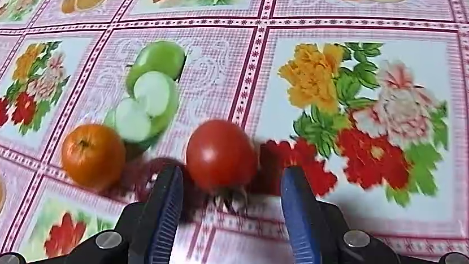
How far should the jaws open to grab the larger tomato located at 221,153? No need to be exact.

Around 31 mm across.

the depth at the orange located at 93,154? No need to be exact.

161 mm from the camera.

